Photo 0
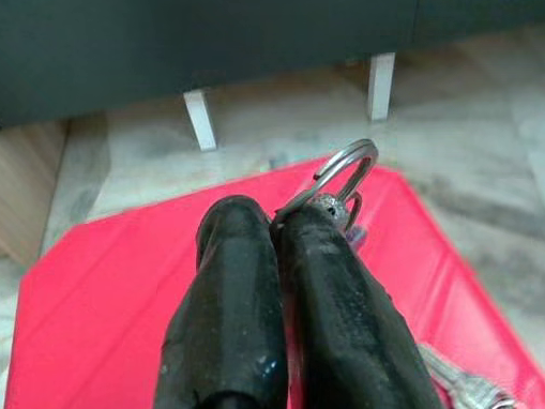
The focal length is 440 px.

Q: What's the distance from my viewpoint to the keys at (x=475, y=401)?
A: ~18 cm
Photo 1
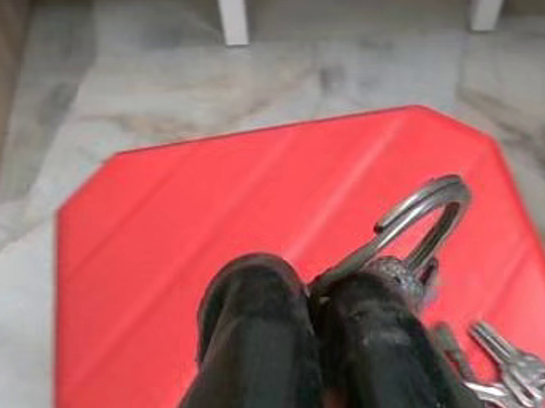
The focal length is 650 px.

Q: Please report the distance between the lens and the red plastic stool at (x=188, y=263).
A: ~35 cm
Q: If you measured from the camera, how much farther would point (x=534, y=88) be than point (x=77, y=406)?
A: ~68 cm
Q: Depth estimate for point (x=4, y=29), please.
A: ~102 cm
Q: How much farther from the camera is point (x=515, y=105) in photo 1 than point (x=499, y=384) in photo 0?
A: 78 cm
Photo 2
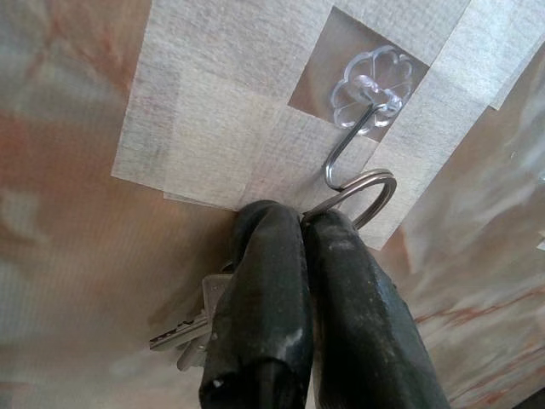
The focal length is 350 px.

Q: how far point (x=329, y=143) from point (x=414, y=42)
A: ~3 cm
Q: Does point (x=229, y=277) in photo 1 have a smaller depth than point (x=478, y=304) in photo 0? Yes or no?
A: yes
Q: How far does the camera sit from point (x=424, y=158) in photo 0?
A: ~92 cm
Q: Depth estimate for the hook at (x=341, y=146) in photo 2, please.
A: ~10 cm
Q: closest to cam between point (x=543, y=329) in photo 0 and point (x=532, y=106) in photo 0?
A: point (x=543, y=329) in photo 0
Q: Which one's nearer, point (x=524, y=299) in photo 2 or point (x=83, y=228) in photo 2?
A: point (x=83, y=228) in photo 2
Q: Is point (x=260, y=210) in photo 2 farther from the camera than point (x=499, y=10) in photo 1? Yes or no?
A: no
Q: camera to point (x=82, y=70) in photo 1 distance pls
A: ~107 cm
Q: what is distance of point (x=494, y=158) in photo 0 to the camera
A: ~89 cm
